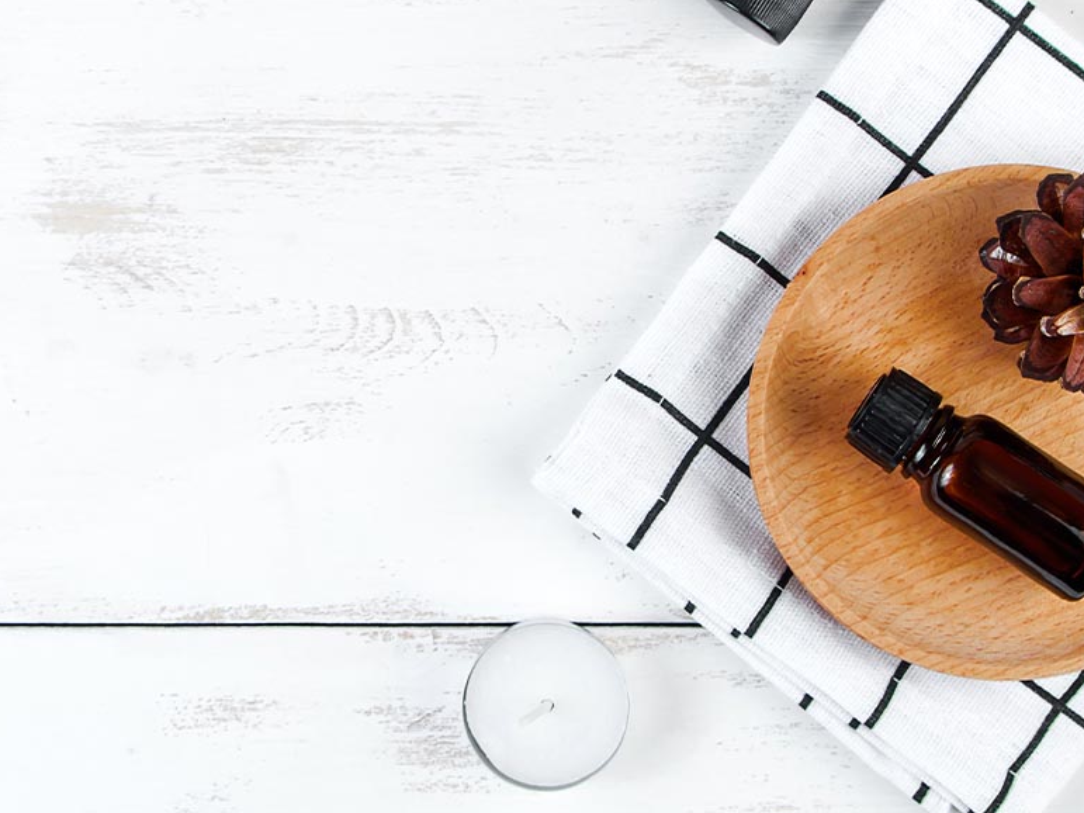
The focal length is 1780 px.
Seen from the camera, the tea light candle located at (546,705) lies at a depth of 16.6 inches.
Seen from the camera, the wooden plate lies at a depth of 15.3 inches.
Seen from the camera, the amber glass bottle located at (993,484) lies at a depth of 14.6 inches.
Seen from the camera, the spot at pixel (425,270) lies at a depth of 16.9 inches.
